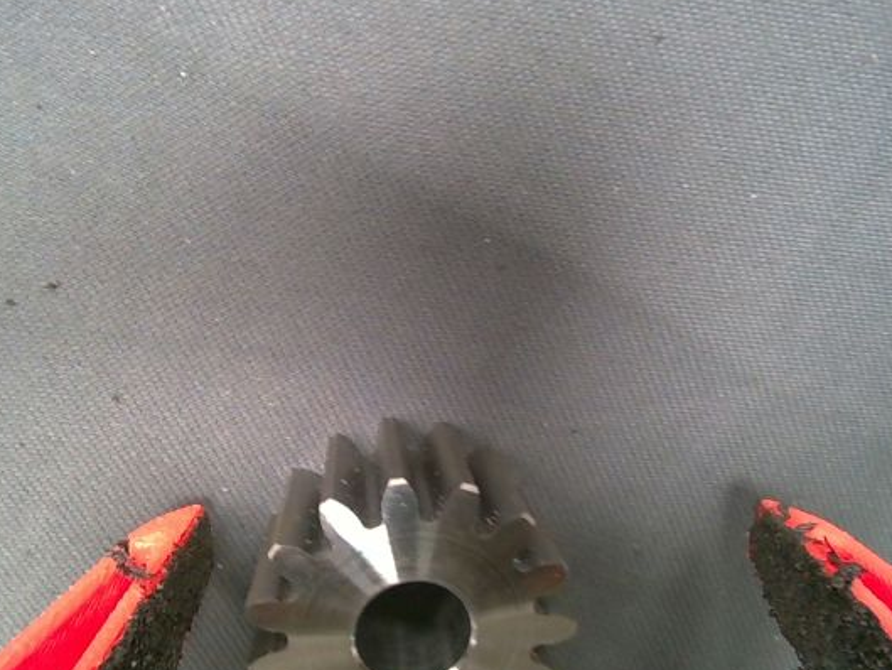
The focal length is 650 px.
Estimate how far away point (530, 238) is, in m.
0.101
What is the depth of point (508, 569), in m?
0.084
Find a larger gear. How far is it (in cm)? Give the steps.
Pixel: (407, 564)
Opposite edges: (267, 547), (543, 645)
Span in the image = sqrt((543 - 267)**2 + (645 - 547)**2) = 293 px
True span ~ 3.9 cm
Distance = focal length * true span / span in the image = 650 * 3.9 / 293 = 8.7 cm
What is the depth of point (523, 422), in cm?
10.8
